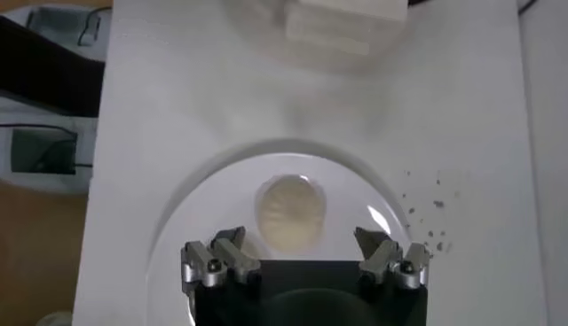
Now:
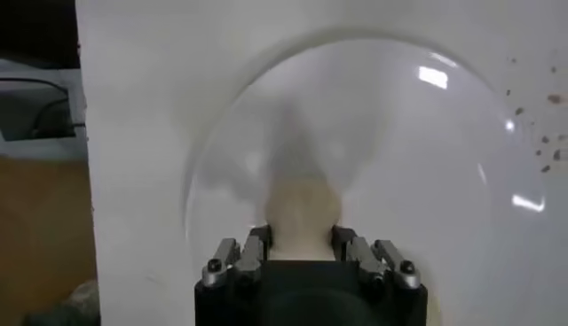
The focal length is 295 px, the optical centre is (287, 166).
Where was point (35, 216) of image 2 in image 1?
[18, 241]
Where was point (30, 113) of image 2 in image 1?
[39, 149]
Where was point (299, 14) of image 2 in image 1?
[255, 126]
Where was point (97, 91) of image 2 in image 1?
[101, 166]
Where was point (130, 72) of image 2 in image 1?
[128, 154]
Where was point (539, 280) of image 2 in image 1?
out of view
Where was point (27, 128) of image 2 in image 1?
[33, 161]
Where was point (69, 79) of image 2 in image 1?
[81, 124]
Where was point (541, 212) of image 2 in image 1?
hidden
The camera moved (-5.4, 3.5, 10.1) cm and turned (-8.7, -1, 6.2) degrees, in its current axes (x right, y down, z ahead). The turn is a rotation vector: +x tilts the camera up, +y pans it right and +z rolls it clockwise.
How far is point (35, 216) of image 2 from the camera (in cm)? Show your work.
Match in image 1: (18, 241)
Lens distortion: small
With the camera's turn undone = (18, 241) rotated by (8.7, 1, -6.2) degrees = (43, 221)
Disparity in x = 43 - 35 = 8 px, too small to triangulate
Depth by eye ≈ 95.4 cm
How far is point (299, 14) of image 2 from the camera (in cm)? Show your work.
Match in image 1: (255, 126)
Lens distortion: small
With the camera's turn undone = (255, 126) rotated by (8.7, 1, -6.2) degrees = (253, 83)
Disparity in y = 83 - 14 = 69 px
Pixels from centre = 83 - 166 = -83 px
Depth = (focal length × move down - pixels from centre × move ahead) / disparity = (295 × 3.5 - (-83) × 10.1) / 69 = (1032.5 - (-838.3)) / 69 = 1870.8 / 69 = 27.1 cm
